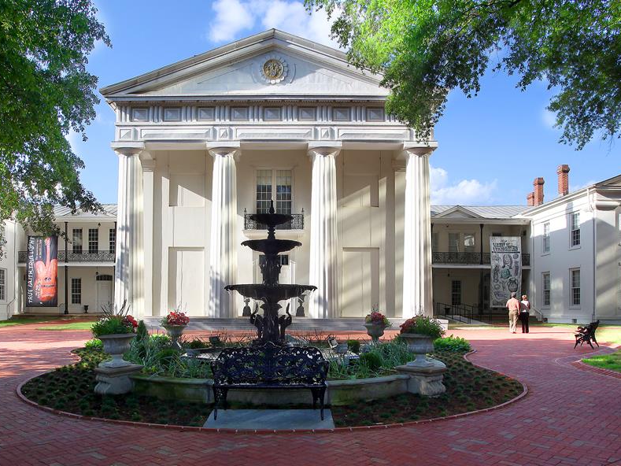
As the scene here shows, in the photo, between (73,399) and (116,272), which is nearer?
(73,399)

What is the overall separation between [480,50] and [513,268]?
1815 cm

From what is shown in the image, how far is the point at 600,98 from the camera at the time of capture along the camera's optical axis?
1758cm

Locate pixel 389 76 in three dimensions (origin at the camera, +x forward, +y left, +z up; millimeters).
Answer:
(16926, -2163, 4328)

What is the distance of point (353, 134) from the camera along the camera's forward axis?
2566cm

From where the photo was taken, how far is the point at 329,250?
81.9ft

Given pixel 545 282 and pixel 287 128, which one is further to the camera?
pixel 545 282

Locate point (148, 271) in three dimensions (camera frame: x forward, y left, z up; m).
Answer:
(26.57, 7.24, -1.70)

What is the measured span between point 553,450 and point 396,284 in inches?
812

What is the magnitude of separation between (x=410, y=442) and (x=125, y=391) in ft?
14.5

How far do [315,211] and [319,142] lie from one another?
2909 mm

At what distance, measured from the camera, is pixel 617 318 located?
29953 mm

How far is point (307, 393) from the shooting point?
8.27 meters

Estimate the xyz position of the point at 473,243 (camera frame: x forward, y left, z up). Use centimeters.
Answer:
(3801, -999, -65)

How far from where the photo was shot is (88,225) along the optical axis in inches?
1462

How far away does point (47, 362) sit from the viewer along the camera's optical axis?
13268 millimetres

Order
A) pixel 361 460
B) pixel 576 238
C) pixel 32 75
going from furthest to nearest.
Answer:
pixel 576 238
pixel 32 75
pixel 361 460

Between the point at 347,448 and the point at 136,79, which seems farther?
the point at 136,79

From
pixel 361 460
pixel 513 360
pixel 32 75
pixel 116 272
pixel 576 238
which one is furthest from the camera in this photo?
pixel 576 238

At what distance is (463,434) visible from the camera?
726 cm

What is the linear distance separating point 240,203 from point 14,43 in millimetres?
20656

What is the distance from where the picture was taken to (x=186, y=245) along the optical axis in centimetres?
2711

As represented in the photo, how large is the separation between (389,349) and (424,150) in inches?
622
